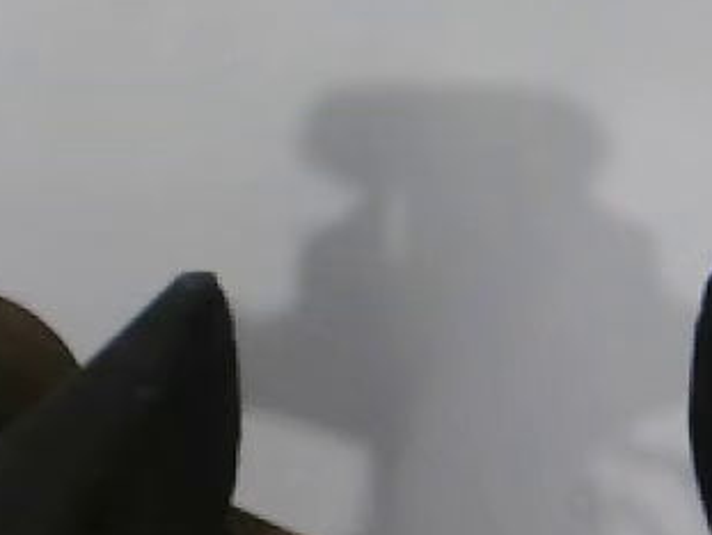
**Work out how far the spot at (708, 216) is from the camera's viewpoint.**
Roughly 319 millimeters from the viewpoint.

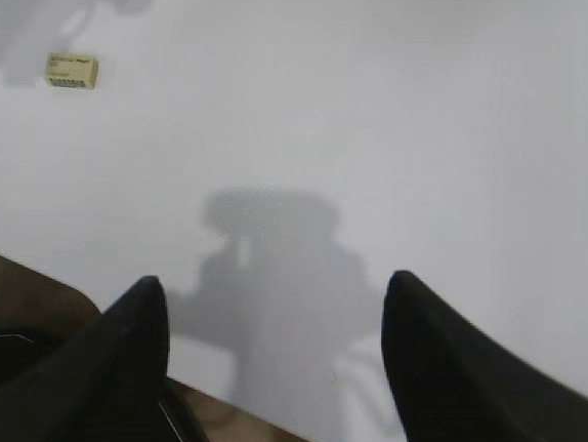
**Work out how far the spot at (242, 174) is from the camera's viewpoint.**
Roughly 338 millimeters from the viewpoint.

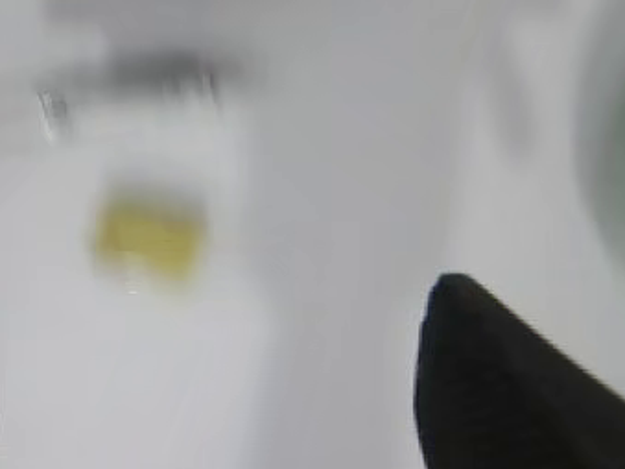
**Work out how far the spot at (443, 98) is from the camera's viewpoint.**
Roughly 272 millimeters from the viewpoint.

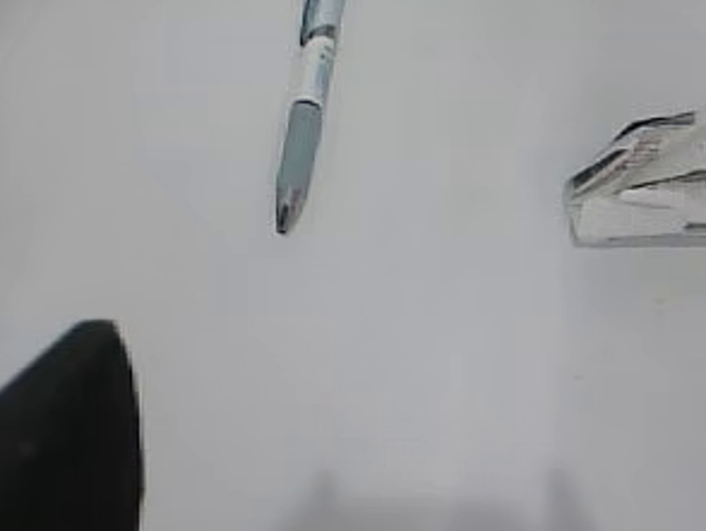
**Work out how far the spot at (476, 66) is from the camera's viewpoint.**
Roughly 437 millimeters from the viewpoint.

